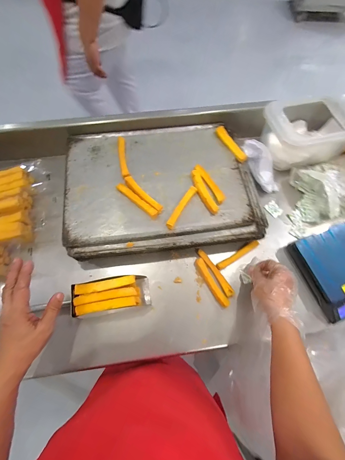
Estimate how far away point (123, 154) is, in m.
0.587
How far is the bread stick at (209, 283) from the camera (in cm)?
53.6
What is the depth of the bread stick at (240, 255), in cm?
55.4
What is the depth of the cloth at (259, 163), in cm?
62.6
